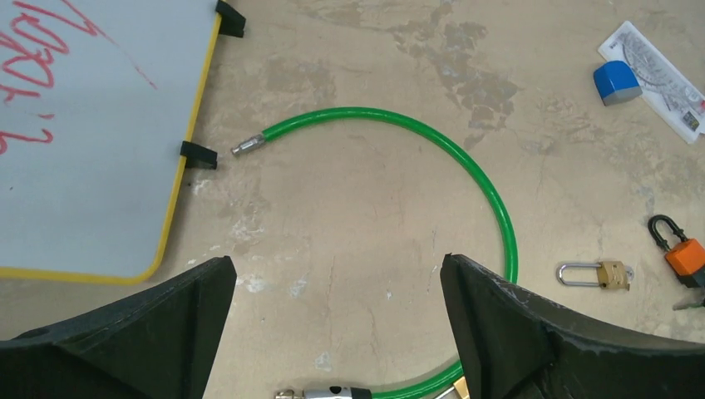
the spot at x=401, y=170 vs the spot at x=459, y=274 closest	the spot at x=459, y=274
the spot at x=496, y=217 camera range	38.4 cm
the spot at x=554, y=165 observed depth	41.8 cm
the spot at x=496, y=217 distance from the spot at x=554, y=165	10.7 cm
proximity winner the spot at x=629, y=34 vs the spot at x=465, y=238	the spot at x=465, y=238
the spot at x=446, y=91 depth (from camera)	41.1 cm
